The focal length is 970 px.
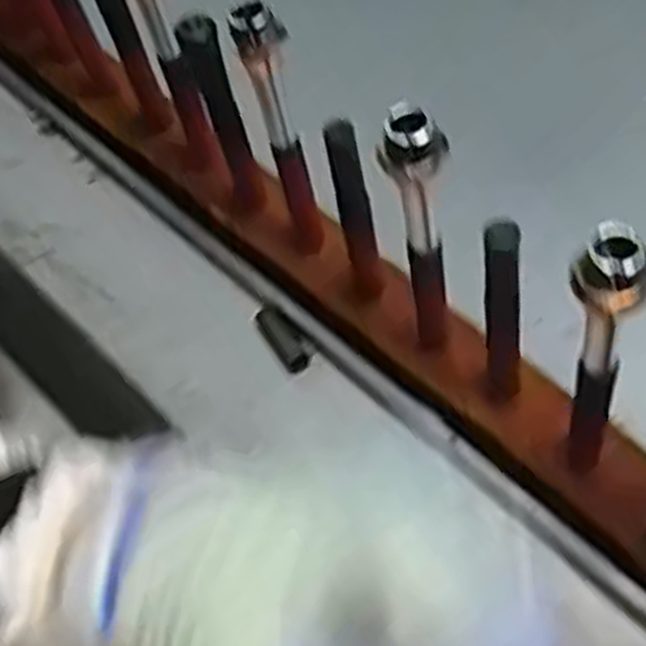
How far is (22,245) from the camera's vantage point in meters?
0.640

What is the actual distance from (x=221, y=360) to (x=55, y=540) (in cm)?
30.6

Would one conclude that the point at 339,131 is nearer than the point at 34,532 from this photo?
No

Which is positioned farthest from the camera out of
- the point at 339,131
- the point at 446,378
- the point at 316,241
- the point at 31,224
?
the point at 31,224

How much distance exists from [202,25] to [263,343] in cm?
17.8

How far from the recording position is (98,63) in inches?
27.06

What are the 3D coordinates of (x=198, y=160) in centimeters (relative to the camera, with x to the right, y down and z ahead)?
(-8.0, -10.4, 62.7)

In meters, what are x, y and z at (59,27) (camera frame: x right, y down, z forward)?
(-0.191, -0.214, 0.713)

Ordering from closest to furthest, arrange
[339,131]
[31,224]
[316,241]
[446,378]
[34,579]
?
[34,579]
[339,131]
[446,378]
[316,241]
[31,224]

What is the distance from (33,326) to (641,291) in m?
0.683

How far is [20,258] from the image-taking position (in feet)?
2.112

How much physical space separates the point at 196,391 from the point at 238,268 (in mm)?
91

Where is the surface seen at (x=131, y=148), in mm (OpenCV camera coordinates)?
(-131, -120, 676)

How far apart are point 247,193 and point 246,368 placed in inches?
4.67

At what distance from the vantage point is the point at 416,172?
15.56 inches

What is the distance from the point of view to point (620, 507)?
467mm

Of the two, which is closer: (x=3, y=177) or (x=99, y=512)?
(x=99, y=512)

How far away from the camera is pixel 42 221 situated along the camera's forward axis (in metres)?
0.667

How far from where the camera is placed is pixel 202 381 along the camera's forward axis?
550 mm

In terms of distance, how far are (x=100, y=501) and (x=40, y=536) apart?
0.66 inches

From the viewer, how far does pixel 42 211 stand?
2.202ft

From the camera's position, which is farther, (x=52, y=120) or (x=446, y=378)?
(x=52, y=120)

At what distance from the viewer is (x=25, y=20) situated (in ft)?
2.431
